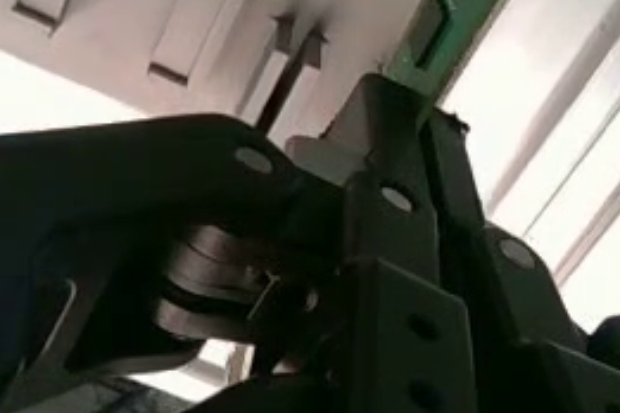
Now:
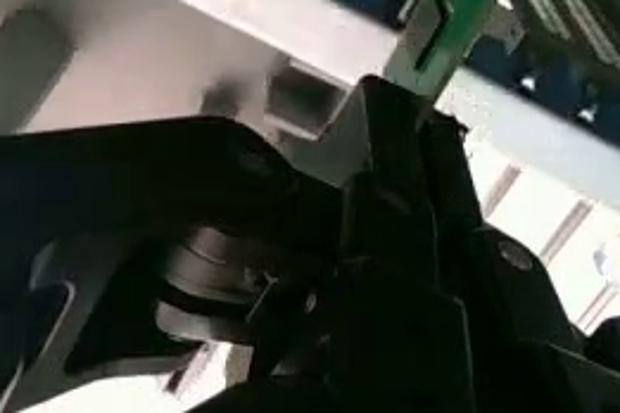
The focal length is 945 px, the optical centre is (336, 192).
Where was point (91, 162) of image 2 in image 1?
on the gripper
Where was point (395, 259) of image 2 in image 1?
on the gripper
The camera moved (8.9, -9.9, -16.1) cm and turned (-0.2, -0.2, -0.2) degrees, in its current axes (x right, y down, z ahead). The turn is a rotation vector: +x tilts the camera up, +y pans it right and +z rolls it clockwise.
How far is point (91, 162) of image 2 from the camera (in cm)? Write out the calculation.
In image 1: it moves with the camera, so can't triangulate
Depth ≈ 10.1 cm
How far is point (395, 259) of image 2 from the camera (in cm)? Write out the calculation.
In image 1: it moves with the camera, so can't triangulate
Depth ≈ 11.0 cm
